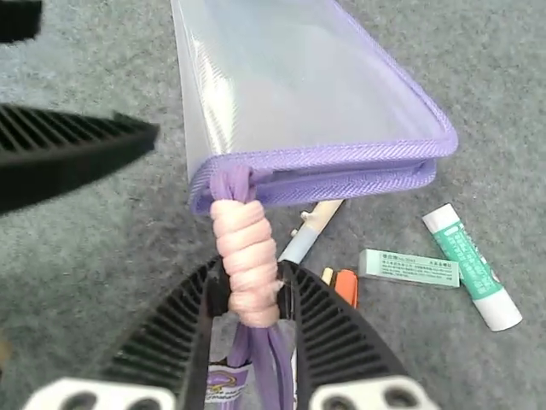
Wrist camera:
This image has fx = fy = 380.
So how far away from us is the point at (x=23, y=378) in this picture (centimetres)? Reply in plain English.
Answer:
20.4 cm or so.
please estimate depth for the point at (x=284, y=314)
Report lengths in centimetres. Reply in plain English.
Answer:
The point at (x=284, y=314) sits about 11.8 cm away.
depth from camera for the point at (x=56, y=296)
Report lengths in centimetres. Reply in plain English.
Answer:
About 21.8 cm.
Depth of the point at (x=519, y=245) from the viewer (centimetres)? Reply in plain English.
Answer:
Approximately 26.6 cm.
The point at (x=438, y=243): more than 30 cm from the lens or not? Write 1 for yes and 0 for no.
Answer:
0
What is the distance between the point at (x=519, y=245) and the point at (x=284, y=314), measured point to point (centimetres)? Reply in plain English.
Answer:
Roughly 22.1 cm in a straight line.
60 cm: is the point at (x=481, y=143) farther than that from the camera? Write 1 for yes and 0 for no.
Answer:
0
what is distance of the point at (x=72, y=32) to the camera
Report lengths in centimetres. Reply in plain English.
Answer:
That's 27.3 cm.
